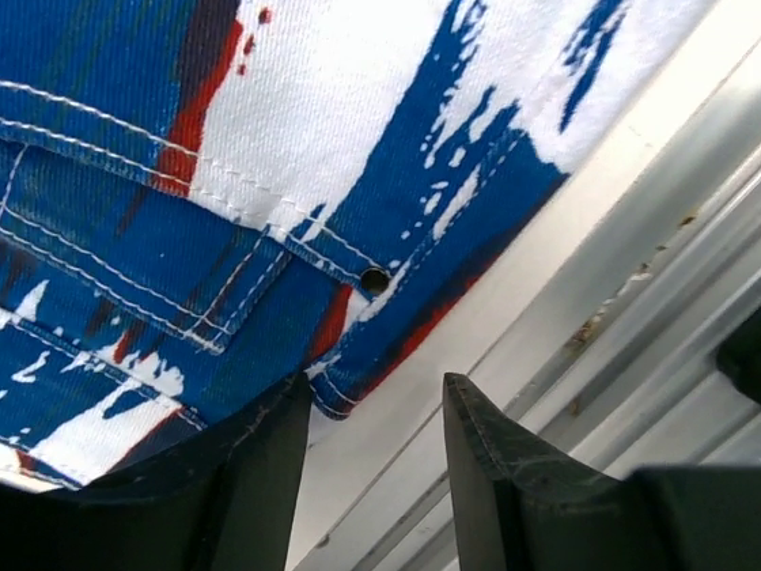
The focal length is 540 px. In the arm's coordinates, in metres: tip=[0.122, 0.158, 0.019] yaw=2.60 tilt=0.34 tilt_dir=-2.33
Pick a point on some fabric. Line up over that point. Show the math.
Fabric: pixel (197, 165)
Going straight down, the gripper lands at: (375, 382)
Gap right in the picture ≈ -0.037 m
Gap up in the picture ≈ 0.062 m
Picture right, in the arm's axes = (cos(yaw), sin(yaw)) = (cos(2.60), sin(2.60)) = (-0.857, 0.516)
Picture up, in the arm's axes = (-sin(yaw), cos(yaw)) = (-0.516, -0.857)
Move = gap right · picture right + gap up · picture up = -0.037 · (-0.857, 0.516) + 0.062 · (-0.516, -0.857) = (0.000, -0.072) m
Target = tip + move = (0.122, 0.158) + (0.000, -0.072) = (0.122, 0.086) m
Length of the move = √(0.000² + (-0.072)²) = 0.072 m
Already lined up (within 0.02 m)? 0.072 ≥ 0.02, so no
